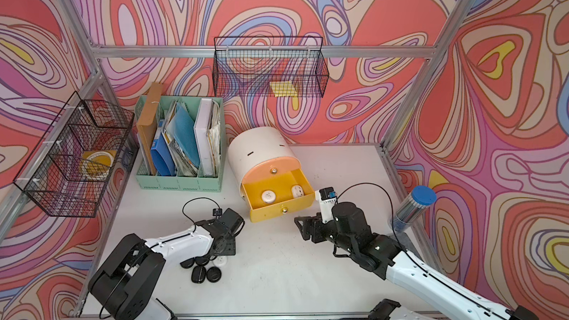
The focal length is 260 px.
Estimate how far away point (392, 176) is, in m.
1.146
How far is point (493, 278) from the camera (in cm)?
72.5
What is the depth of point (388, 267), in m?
0.534
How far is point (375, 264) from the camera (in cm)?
55.8
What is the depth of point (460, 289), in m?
0.468
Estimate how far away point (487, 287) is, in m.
0.737
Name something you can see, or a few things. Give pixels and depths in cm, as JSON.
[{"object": "white three-drawer cabinet", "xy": [247, 147], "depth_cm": 92.6}, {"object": "green file organizer", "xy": [216, 184], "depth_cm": 101.7}, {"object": "blue-capped clear tube", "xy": [420, 198], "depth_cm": 81.1}]
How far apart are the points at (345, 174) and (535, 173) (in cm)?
57.2
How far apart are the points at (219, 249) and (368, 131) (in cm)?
91.4
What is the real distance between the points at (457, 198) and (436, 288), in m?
0.499
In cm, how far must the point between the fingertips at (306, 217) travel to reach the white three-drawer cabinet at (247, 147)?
31.1
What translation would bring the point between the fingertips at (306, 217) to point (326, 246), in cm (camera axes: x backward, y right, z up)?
10.3, 3.1, -6.0
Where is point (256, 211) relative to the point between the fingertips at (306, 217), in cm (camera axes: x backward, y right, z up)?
-0.2, -15.6, 1.7
